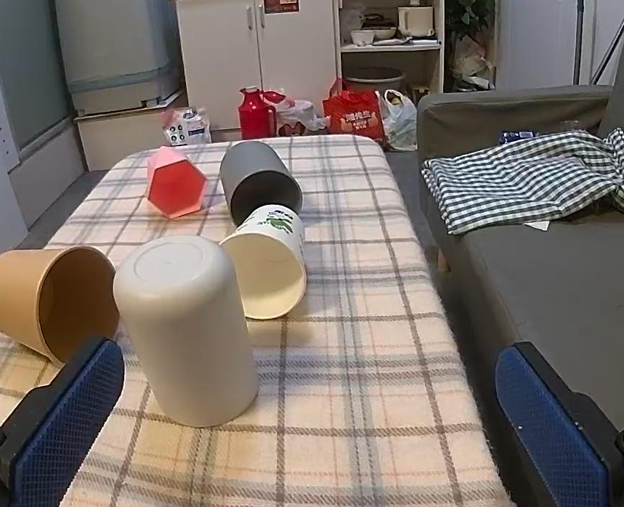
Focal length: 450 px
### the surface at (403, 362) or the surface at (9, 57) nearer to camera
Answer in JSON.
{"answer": "surface at (403, 362)"}

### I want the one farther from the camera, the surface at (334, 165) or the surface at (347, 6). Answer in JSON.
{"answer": "surface at (347, 6)"}

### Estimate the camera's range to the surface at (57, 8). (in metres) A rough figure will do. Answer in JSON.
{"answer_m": 1.6}

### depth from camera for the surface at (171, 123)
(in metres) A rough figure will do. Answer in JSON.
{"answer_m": 1.9}

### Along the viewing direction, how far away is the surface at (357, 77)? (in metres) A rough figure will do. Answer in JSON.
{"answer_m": 2.0}

